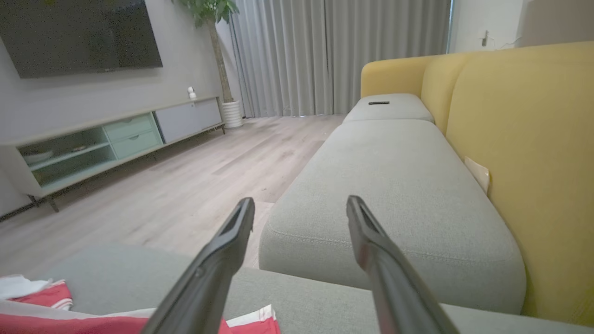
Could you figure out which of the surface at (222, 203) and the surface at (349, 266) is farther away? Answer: The surface at (222, 203)
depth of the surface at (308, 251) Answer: 0.512 m
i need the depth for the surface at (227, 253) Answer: 0.081 m
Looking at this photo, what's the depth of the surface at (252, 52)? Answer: 3.558 m
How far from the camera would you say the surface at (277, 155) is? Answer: 2.084 m
